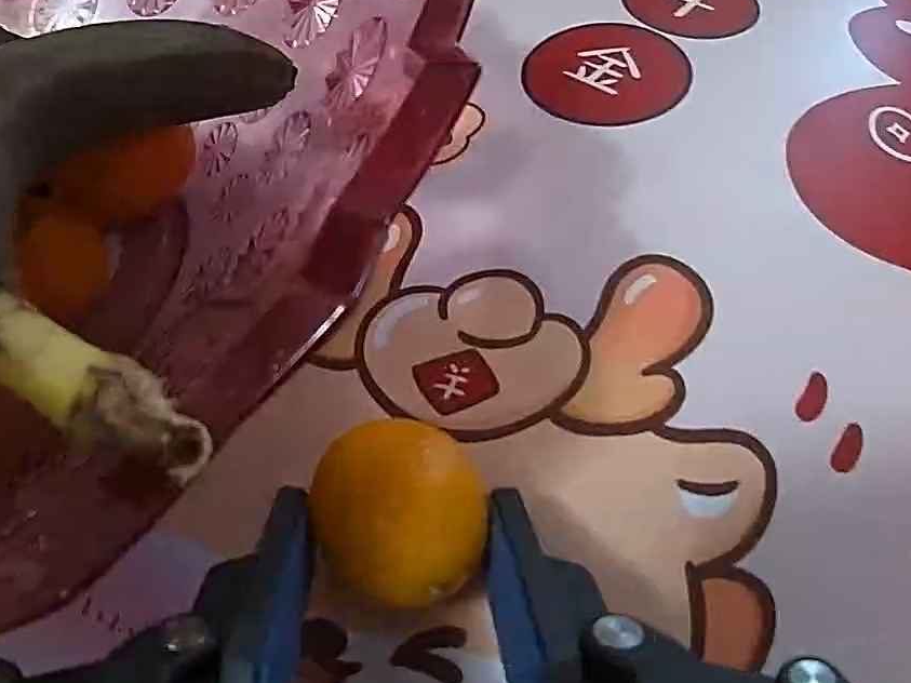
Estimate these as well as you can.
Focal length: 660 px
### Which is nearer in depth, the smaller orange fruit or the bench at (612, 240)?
smaller orange fruit

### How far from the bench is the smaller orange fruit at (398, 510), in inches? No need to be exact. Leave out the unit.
4

